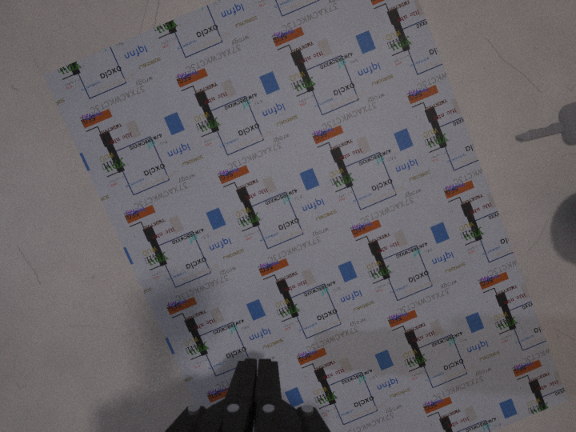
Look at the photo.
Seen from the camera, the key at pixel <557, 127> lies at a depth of 20 centimeters.
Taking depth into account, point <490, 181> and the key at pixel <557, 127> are 5 centimeters apart.
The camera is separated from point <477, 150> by 20 centimeters.
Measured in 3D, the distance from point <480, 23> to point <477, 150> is 7 centimeters.
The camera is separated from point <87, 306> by 20 centimeters.
